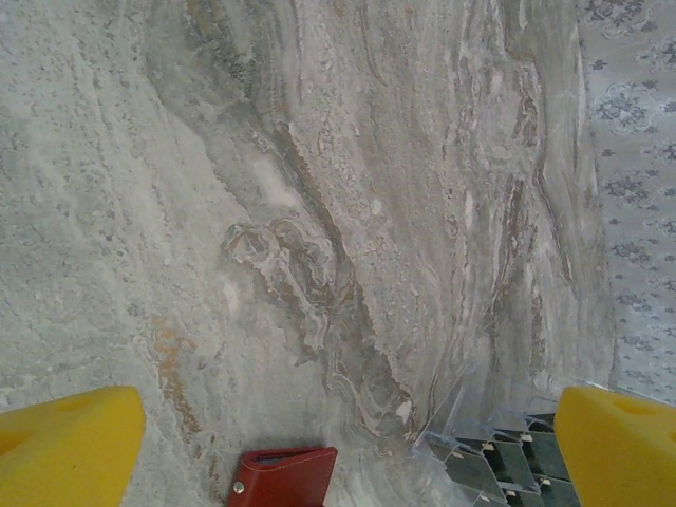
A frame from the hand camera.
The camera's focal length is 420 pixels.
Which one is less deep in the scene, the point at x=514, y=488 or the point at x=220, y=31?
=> the point at x=220, y=31
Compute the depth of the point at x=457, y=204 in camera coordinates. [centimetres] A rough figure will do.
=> 35 cm
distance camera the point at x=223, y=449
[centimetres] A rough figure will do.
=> 24 cm
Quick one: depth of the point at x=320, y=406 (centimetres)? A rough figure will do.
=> 28 cm
